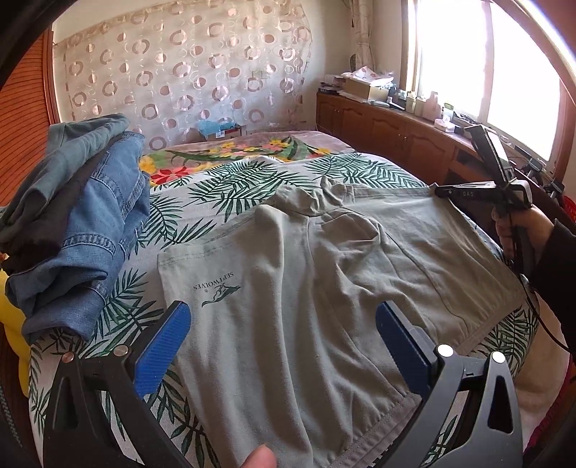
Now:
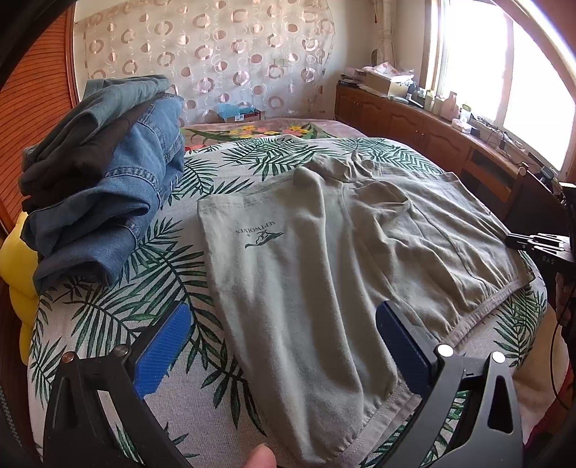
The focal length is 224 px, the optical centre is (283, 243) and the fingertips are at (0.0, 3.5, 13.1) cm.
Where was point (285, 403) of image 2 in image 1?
[237, 459]
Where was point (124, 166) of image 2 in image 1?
[79, 233]
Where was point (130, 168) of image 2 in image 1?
[85, 235]
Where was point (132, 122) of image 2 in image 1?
[84, 180]
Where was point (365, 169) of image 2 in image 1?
[336, 196]
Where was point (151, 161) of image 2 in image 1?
[105, 222]
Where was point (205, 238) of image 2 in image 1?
[164, 297]
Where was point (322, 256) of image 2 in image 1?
[275, 317]
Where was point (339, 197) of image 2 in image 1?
[303, 236]
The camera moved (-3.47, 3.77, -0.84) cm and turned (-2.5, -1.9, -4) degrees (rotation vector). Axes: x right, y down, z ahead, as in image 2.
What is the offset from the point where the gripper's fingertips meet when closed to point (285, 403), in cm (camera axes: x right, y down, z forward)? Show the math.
Match in image 1: (237, 459)
Lens distortion: too large to triangulate
Estimated depth ~ 10.2 cm
Right of the camera ~ 0.1 cm
Down from the camera ~ 9.0 cm
Offset = (right, down, depth) - fingertips = (0.1, 9.0, 10.2) - (0.0, 3.5, 13.1) = (0.1, 5.5, -2.9) cm
Is that point where the fingertips would close? no
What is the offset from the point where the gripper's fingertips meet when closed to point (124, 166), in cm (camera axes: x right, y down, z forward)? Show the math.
Match in image 1: (79, 233)
Lens distortion: too large to triangulate
Estimated depth ~ 14.2 cm
Right of the camera ~ -13.1 cm
Down from the camera ~ -6.4 cm
Offset = (right, down, depth) - fingertips = (-13.1, -6.4, 14.2) - (0.0, 3.5, 13.1) = (-13.1, -9.9, 1.1) cm
Is that point where the fingertips would close? no
